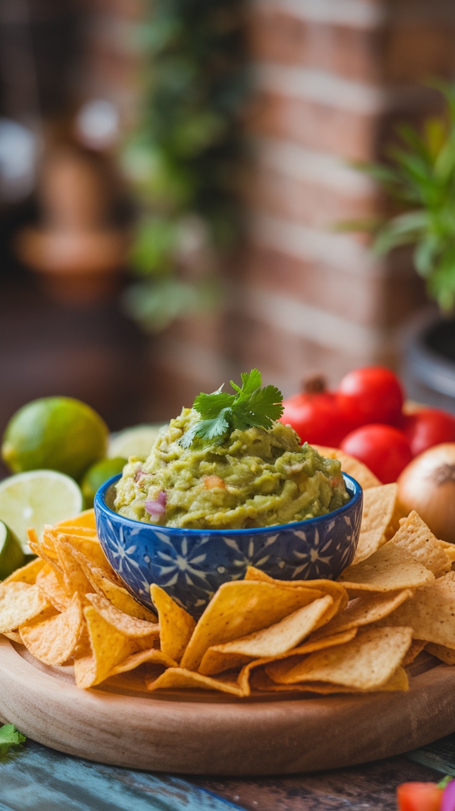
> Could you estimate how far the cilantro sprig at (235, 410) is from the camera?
69.1 cm
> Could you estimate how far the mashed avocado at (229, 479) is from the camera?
67.6 cm
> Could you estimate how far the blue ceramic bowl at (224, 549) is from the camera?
65.7 cm
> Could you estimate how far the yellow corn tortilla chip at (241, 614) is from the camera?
65.4 cm
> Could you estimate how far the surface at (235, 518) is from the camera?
66.5 cm
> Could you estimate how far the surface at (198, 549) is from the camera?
65.7 cm
